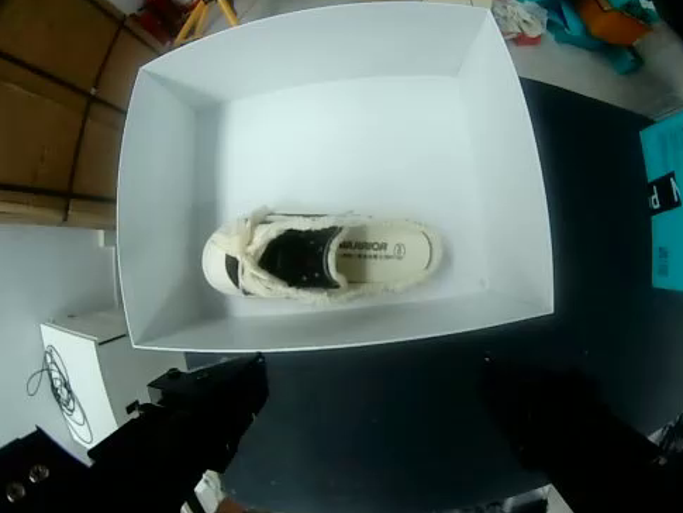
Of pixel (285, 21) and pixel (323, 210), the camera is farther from pixel (323, 210).
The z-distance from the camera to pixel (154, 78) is 25.0 cm.
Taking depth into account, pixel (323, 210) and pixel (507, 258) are 21.1 cm apart.
